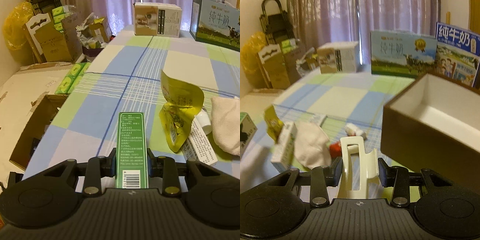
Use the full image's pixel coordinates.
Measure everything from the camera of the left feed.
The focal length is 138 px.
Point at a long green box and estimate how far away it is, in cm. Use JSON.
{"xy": [132, 132], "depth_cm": 14.1}
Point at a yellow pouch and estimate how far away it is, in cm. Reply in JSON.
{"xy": [180, 110], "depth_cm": 15.3}
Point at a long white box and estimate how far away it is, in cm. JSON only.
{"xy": [200, 147], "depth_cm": 16.3}
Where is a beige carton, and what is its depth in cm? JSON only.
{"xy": [156, 18], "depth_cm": 42.1}
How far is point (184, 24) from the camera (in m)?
1.139
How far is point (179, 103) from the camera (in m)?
0.152
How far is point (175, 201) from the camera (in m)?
0.052
